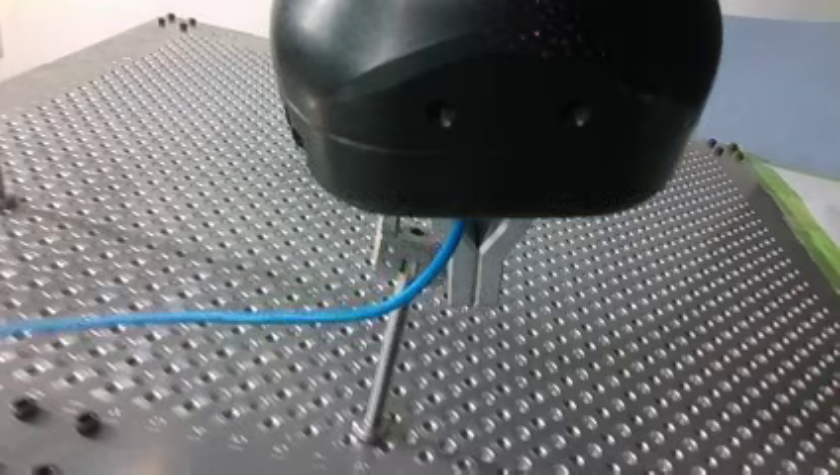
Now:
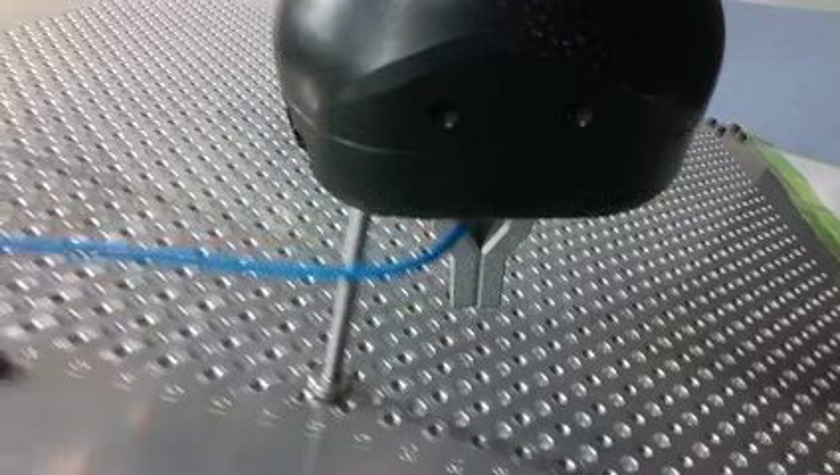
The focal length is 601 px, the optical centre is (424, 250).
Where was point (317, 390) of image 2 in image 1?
[360, 434]
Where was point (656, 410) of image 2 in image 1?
[660, 438]
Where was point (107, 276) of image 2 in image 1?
[172, 336]
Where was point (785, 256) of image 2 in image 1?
[779, 279]
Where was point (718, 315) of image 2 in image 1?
[715, 344]
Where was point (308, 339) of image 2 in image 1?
[349, 386]
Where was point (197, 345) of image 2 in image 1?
[255, 397]
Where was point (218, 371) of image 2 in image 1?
[276, 420]
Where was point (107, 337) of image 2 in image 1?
[178, 394]
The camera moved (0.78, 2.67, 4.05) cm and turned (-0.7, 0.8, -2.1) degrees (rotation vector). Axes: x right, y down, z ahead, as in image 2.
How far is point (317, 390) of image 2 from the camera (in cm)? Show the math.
Same point in image 1: (360, 434)
Lens distortion: small
Without the rotation = (360, 434) rotated by (0.7, -0.8, 2.1) degrees = (345, 424)
Shift in y = 424 − 390 = 34 px
Pixels from centre = 424 − 250 = 174 px
Depth = (focal length × move down − pixels from centre × move ahead) / shift = (601 × 2.67 − 174 × 4.05) / 34 = (1604.67 − 704.7) / 34 = 899.97 / 34 = 26.5 cm
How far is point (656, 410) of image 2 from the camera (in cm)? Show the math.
Same point in image 1: (660, 438)
Lens distortion: small
Without the rotation = (660, 438) rotated by (0.7, -0.8, 2.1) degrees = (643, 437)
Shift in y = 437 − 410 = 27 px
Pixels from centre = 437 − 250 = 187 px
Depth = (focal length × move down − pixels from centre × move ahead) / shift = (601 × 2.67 − 187 × 4.05) / 27 = (1604.67 − 757.35) / 27 = 847.32 / 27 = 31.4 cm
